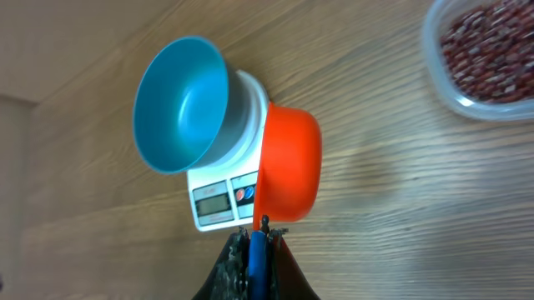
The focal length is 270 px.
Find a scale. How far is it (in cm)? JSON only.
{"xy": [221, 182], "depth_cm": 37.6}
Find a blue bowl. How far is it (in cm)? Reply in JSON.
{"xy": [189, 108], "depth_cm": 40.2}
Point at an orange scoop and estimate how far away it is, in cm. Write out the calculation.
Location: (292, 146)
Opposite edges: (282, 221), (297, 109)
Span in pixels = sqrt((297 - 282)**2 + (221 - 109)**2) = 113 px
Real span ~ 5.4 cm
Depth = focal length * real span / span in pixels = 270 * 5.4 / 113 = 12.9 cm
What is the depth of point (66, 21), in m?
0.546
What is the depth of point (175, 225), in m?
0.445
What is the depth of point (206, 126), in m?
0.385
